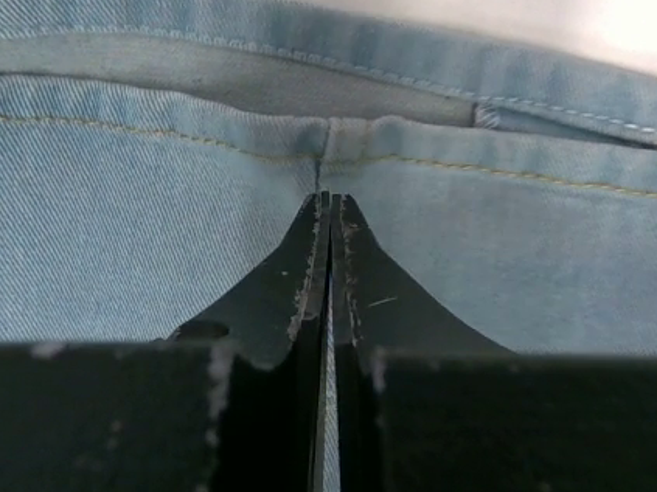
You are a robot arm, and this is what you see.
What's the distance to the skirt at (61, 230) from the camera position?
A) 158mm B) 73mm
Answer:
A
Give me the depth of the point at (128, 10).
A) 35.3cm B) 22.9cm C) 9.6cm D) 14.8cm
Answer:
D
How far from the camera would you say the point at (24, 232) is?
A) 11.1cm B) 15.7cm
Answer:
B
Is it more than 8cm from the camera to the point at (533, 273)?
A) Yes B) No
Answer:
A
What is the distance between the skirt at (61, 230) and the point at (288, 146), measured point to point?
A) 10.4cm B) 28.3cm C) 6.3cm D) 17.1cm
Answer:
C
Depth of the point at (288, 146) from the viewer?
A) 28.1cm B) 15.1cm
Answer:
B
